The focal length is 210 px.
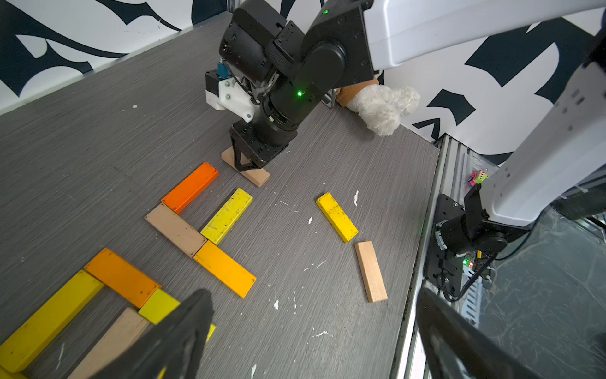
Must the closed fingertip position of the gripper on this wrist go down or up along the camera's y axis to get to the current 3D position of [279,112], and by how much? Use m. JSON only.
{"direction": "up", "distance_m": 0.133}

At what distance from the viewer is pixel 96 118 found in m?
0.372

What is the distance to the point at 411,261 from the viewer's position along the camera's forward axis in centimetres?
40.3

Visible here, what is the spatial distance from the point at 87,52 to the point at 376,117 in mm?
607

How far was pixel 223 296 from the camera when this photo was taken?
0.301 meters

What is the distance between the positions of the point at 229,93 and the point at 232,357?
333 millimetres

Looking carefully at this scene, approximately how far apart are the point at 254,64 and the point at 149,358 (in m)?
0.242

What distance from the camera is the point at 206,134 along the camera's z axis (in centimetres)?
41.7

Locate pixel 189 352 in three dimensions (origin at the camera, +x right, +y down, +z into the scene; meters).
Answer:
(-0.046, 0.062, 0.082)

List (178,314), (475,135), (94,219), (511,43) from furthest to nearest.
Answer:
1. (475,135)
2. (511,43)
3. (94,219)
4. (178,314)

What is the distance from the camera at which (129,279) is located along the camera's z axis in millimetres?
271

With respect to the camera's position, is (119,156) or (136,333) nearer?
(136,333)

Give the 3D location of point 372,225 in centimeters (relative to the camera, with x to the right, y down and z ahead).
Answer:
(12.7, 8.0, 41.9)

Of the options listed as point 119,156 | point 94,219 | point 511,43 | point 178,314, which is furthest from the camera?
point 511,43

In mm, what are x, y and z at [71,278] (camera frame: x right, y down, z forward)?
(-287, 109, 255)

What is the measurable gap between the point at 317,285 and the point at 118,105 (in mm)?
476

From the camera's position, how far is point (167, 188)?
350 millimetres

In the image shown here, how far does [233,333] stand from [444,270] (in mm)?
374

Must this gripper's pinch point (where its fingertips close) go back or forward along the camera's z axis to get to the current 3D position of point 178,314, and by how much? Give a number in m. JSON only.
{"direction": "back", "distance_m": 0.020}

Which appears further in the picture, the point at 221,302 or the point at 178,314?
the point at 221,302

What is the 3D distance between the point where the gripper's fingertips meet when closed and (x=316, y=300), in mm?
265

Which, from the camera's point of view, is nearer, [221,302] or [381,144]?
[221,302]

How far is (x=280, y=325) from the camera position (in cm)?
30.3

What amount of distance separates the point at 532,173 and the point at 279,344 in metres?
0.383

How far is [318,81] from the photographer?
218mm

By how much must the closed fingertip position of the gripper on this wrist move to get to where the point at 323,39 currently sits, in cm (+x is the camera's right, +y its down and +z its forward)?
(1.4, -17.3, 9.9)

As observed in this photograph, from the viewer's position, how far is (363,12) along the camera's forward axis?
17.4 cm
